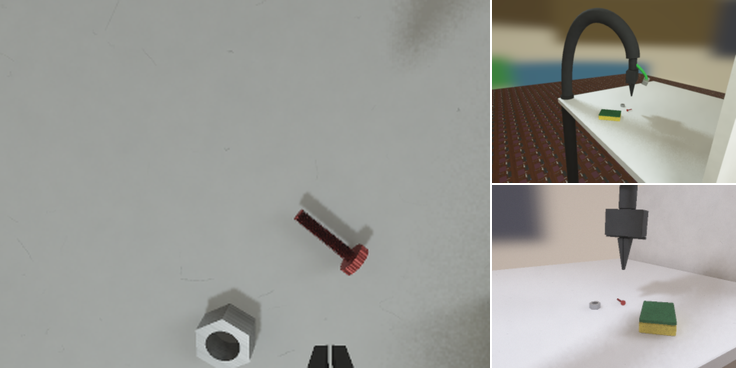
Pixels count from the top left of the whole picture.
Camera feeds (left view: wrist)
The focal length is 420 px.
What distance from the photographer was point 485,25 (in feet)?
0.476

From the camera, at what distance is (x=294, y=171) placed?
0.588ft

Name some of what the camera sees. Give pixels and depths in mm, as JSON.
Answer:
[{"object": "bolt", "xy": [349, 253], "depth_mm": 174}, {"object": "nut", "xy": [220, 347], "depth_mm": 208}]

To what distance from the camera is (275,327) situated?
20.4cm

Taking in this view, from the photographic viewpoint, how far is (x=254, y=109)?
17.6cm

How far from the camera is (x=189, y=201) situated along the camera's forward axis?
0.642 feet

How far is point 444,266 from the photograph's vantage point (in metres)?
0.174

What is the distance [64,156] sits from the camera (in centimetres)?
20.5
